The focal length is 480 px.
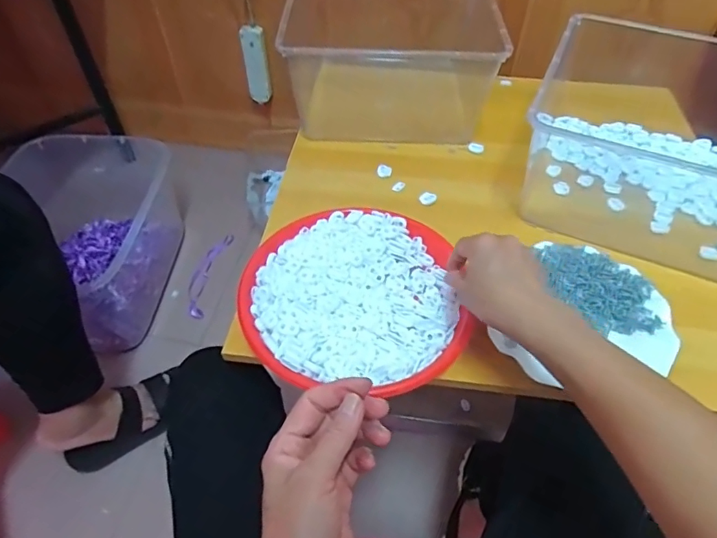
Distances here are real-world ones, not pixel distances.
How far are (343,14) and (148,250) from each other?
670 millimetres

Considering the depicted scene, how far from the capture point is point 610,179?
643 mm

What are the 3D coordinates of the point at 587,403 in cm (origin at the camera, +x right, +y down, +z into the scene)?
(15.4, 9.1, 32.6)

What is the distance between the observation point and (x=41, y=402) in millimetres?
740

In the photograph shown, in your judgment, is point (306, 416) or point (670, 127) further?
point (670, 127)

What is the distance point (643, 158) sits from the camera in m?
0.655

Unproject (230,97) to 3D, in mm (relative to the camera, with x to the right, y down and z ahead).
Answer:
(-365, -488, 1379)

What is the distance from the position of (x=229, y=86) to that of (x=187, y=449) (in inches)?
44.12

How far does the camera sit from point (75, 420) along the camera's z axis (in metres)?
0.795

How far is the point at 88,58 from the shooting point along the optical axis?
1.116 m

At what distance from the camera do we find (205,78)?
129.3cm

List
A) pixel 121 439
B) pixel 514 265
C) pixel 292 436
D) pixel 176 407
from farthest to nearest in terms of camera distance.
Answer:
pixel 121 439, pixel 176 407, pixel 514 265, pixel 292 436

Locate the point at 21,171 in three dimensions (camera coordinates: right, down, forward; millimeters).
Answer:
(-704, -205, 1013)

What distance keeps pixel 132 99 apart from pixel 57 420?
820 mm

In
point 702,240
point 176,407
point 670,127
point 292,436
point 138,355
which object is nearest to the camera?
point 292,436

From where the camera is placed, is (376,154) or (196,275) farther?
(196,275)

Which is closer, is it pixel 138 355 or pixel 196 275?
pixel 138 355

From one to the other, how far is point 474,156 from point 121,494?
0.819 m

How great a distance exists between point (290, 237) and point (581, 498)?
0.386m

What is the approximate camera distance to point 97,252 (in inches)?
40.26

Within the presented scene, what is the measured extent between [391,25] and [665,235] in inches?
30.65

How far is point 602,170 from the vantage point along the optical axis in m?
0.651

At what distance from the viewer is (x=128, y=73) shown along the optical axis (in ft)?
3.890
